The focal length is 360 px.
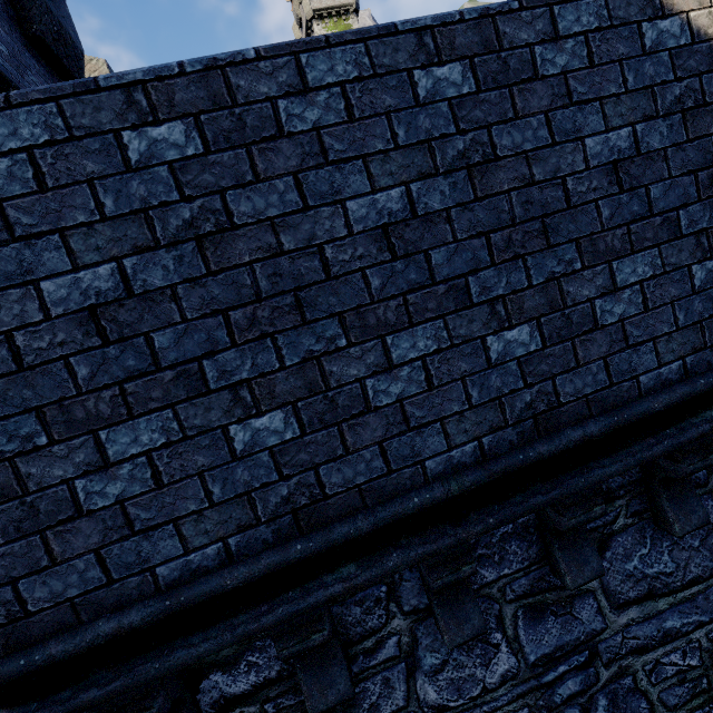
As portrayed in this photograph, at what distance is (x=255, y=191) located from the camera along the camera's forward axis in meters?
1.80

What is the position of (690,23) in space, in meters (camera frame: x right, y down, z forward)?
(2.06, -2.06, 2.20)

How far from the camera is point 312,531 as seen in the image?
6.33 feet

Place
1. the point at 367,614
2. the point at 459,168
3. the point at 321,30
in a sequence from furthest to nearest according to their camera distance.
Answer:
1. the point at 321,30
2. the point at 367,614
3. the point at 459,168

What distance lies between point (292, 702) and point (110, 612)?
1554 millimetres

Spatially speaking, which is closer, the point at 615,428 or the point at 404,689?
the point at 615,428

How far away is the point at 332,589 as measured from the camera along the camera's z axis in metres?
2.05

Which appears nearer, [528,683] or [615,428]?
[615,428]

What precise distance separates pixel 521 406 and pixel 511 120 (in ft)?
5.39

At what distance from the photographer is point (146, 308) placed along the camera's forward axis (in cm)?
174

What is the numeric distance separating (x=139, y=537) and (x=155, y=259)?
1388 mm

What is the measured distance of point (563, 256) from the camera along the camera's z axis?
2131 millimetres

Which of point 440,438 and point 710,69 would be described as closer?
point 440,438

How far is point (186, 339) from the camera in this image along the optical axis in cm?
178

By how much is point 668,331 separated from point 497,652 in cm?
266

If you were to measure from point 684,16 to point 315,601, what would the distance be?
4153 millimetres

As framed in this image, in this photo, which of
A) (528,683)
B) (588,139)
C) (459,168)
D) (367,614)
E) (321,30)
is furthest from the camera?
(321,30)

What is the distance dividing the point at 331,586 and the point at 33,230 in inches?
93.2

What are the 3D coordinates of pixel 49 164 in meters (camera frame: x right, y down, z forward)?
(-1.41, -0.88, 1.64)

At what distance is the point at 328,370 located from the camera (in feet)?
6.28

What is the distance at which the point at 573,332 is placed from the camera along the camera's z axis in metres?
2.17

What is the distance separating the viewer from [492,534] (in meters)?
2.71

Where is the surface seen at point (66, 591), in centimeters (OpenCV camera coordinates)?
(-142, 115, 174)
